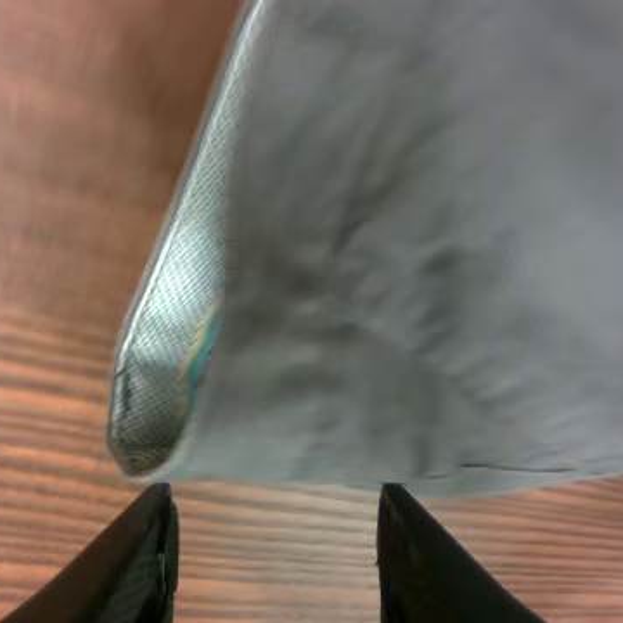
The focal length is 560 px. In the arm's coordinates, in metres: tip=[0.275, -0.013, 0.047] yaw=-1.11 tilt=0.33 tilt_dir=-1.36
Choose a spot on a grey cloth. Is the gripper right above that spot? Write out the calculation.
Grey cloth: at (528, 288)
Going straight down, the gripper lands at: (204, 325)
Error right in the picture ≈ 0.103 m
Error up in the picture ≈ -0.006 m (as if seen from straight overhead; perspective puts the point's pixel above the landing spot)
Picture right, in the arm's axes = (cos(yaw), sin(yaw)) = (cos(-1.11), sin(-1.11)) = (0.445, -0.896)
Picture up, in the arm's axes = (-sin(yaw), cos(yaw)) = (0.896, 0.445)
Move = error right * picture right + error up * picture up = 0.103 * (0.445, -0.896) + (-0.006) * (0.896, 0.445) = (0.040, -0.095) m
Target = tip + move = (0.275, -0.013) + (0.040, -0.095) = (0.315, -0.108) m
Distance to move = sqrt(0.040^2 + (-0.095)^2) = 0.103 m
Lined up (within 0.02 m)? 0.103 >= 0.02, so no
